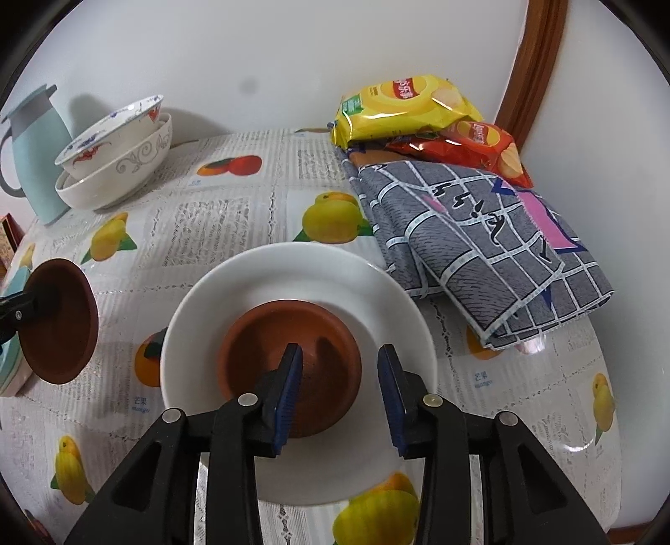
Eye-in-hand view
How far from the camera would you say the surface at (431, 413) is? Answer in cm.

Maybe 6.7 cm.

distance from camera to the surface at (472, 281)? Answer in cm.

13.4 cm or so.

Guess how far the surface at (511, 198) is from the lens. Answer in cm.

Somewhere near 21.9 cm.

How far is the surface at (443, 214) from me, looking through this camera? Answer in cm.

The surface at (443, 214) sits about 19.1 cm away.

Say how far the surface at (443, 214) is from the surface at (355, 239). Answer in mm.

I'd say 79 mm.

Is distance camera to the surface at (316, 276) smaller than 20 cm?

Yes.

